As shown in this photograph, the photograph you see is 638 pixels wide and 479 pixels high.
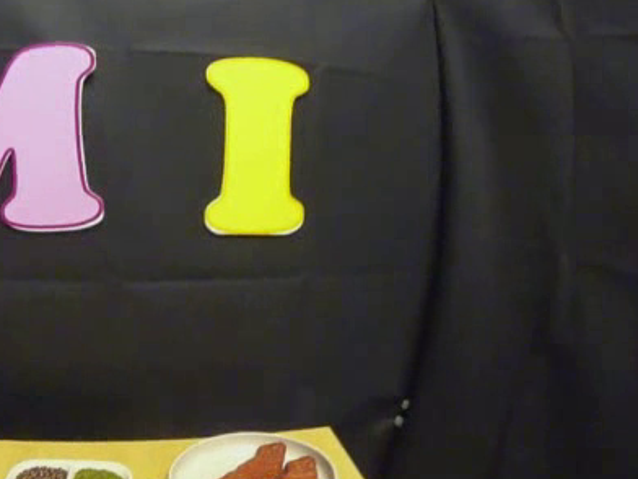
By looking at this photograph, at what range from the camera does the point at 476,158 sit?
0.882 metres

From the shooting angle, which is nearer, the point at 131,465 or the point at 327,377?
the point at 131,465

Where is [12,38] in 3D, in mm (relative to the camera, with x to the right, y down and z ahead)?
(-415, -348, 617)

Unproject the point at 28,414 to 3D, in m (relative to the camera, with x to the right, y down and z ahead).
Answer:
(-0.432, 0.316, 0.679)

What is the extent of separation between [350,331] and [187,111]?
1.562ft

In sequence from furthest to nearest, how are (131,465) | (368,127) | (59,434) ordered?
(368,127)
(59,434)
(131,465)

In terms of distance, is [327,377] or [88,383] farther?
[327,377]

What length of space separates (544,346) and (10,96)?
90.7 cm

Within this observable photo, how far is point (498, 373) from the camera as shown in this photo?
0.825 meters

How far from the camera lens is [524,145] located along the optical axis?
80.9 centimetres

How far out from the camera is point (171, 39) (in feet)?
2.340

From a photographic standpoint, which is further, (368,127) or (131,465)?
(368,127)

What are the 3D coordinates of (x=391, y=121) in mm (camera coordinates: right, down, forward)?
(135, -221, 875)

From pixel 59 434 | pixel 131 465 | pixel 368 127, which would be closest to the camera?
pixel 131 465

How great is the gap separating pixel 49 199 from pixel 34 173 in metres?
0.048

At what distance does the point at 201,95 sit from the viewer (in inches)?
29.04

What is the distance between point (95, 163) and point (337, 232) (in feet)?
1.290

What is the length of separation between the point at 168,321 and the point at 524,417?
0.609 meters

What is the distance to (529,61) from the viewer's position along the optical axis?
0.783 m

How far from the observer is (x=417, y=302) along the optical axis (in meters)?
0.933

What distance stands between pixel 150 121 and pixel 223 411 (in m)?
0.526

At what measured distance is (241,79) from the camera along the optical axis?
76.0 cm

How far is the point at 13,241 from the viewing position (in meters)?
0.650
